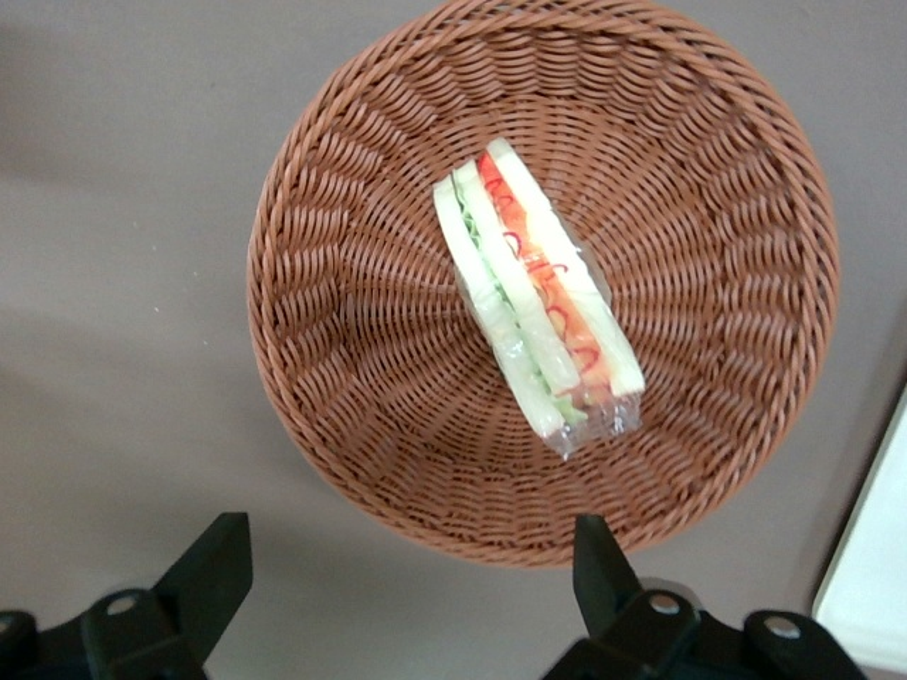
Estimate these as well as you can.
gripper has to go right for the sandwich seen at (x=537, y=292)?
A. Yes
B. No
A
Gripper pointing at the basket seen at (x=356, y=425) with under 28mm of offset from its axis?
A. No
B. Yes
A
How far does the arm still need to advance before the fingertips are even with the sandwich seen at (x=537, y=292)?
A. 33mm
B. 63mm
B
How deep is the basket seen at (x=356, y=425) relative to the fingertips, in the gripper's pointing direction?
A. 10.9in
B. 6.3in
B
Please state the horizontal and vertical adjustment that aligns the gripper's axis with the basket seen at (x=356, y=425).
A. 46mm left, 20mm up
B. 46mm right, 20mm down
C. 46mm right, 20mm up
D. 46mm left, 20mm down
D
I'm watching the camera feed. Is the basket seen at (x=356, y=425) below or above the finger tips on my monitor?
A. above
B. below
A
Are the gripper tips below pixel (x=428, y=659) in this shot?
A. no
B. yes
A
